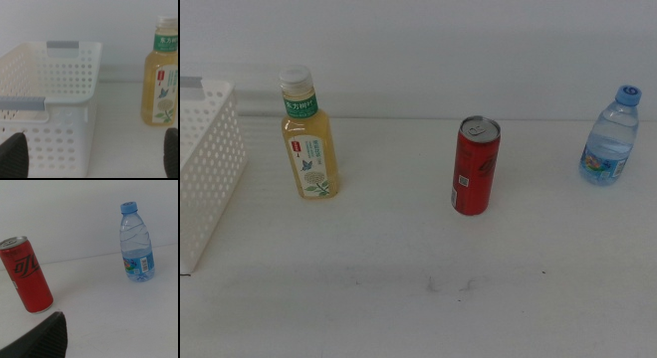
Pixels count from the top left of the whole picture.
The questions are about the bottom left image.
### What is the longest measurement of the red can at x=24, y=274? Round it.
About 15 centimeters.

